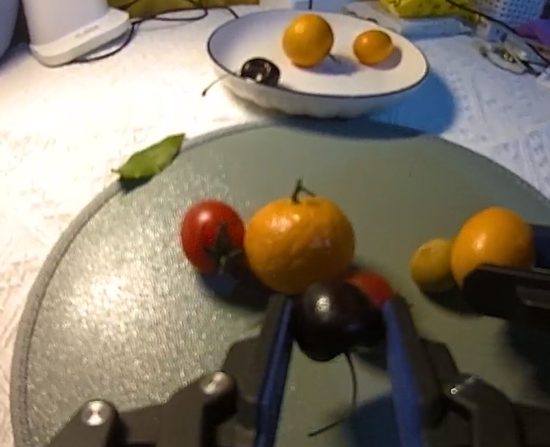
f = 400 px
How far into the scene is the dark cherry seen at (336, 322), counting from the camera in m? Round it. Just the number. -> 0.11
How far into the scene is the small yellow fruit seen at (433, 262), counting from the camera in m? Round it. Just the number. -> 0.16
How far into the scene is the green leaf seen at (154, 163), counting from the camera in m? Round it. Just the number. -> 0.23
How far into the scene is the stemmed mandarin seen at (300, 242), counting from the camera in m? Round it. Just the number. -> 0.14
How far into the scene is the round grey mat seen at (131, 312), counting from the camera in m? Round it. Just the number. -> 0.16
